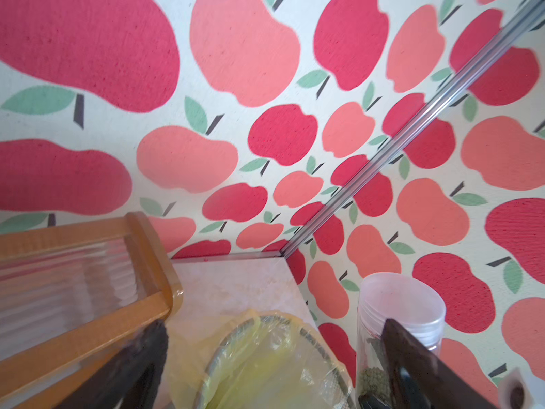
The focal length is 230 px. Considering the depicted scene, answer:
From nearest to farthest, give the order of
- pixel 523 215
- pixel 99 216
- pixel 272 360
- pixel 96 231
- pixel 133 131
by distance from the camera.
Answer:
pixel 96 231 → pixel 272 360 → pixel 133 131 → pixel 99 216 → pixel 523 215

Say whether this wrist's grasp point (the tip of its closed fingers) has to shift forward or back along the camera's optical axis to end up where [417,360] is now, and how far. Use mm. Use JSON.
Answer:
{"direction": "back", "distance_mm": 23}

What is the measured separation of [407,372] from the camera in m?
0.080

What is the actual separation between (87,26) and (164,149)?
0.171m

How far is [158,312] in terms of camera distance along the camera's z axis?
0.208 metres

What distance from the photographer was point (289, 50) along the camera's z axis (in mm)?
365

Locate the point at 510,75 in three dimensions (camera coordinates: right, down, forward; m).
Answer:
(0.581, -0.295, 0.545)

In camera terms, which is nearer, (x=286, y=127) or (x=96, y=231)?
(x=96, y=231)

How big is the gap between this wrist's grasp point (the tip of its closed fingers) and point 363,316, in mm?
132

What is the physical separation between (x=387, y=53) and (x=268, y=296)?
65.9 centimetres

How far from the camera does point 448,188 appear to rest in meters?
0.608

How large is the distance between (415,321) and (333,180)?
586 millimetres

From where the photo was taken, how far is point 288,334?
31.2cm

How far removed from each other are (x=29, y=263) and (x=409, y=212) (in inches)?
30.04

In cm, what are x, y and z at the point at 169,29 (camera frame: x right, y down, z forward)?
(-12.3, -19.6, 27.1)

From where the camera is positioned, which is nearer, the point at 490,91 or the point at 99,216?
the point at 99,216

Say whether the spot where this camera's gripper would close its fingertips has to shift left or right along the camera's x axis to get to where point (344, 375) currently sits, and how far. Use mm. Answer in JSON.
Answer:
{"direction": "right", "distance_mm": 99}

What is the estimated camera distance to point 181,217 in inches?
20.50

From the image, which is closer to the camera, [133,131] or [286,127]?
[133,131]

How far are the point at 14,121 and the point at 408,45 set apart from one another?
0.656 m

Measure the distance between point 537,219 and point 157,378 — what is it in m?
0.743

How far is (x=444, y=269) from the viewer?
1.951 feet

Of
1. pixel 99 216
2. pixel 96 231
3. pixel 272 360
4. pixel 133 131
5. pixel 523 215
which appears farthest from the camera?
pixel 523 215

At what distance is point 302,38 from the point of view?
362 mm

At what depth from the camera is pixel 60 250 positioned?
0.192 metres

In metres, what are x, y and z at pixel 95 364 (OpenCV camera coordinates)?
(-0.168, 0.143, 0.222)

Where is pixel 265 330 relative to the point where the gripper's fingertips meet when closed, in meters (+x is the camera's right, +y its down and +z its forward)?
(-0.011, 0.104, 0.203)
